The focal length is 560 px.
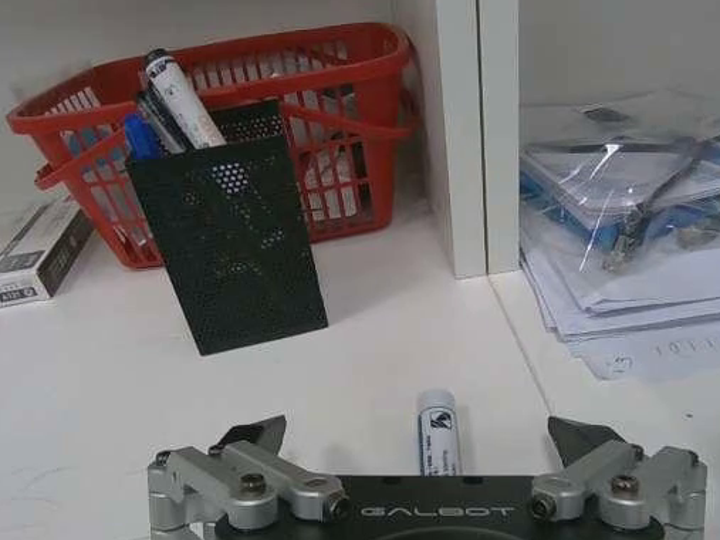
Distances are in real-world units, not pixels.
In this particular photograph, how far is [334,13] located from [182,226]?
289 mm

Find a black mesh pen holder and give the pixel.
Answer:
(235, 246)

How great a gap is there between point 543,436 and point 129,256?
0.991 ft

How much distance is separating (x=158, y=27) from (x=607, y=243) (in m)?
0.39

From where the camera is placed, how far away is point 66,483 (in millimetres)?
243

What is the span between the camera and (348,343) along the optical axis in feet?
0.97

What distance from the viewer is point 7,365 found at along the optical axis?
328 mm

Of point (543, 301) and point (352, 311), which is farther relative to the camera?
point (352, 311)

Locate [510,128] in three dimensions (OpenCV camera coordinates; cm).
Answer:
(7.7, -7.2, 28.4)

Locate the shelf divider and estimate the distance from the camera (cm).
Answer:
(457, 112), 28.0 cm

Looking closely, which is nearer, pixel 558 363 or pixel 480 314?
pixel 558 363

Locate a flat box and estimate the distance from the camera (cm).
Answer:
[23,257], 39.8 cm

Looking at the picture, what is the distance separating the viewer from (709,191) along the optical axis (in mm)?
309

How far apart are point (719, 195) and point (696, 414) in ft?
0.51

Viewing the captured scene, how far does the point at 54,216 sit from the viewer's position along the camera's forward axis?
45.7 centimetres

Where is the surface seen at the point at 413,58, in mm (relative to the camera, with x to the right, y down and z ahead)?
(35, -136, 364)

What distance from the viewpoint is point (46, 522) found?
227mm

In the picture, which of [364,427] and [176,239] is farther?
[176,239]

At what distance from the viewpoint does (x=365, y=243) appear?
388mm

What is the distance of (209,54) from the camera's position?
1.566ft
